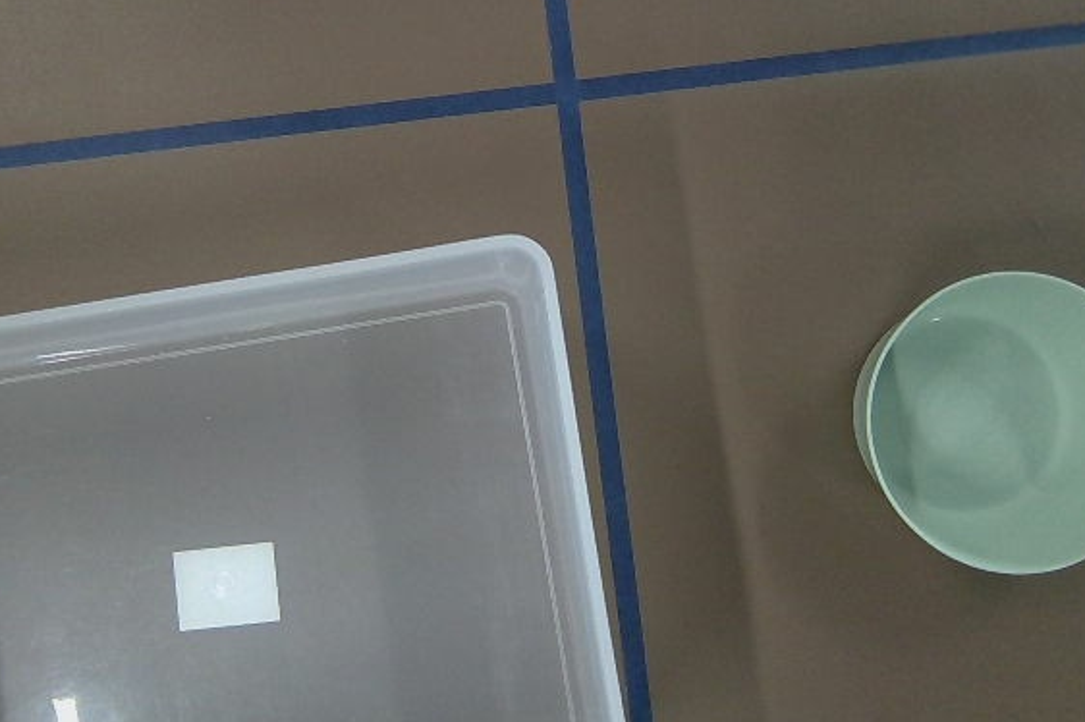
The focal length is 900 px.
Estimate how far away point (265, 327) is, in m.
0.400
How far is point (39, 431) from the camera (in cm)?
39.9
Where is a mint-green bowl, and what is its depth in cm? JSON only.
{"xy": [985, 394], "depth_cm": 39.8}
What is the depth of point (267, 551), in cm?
39.7
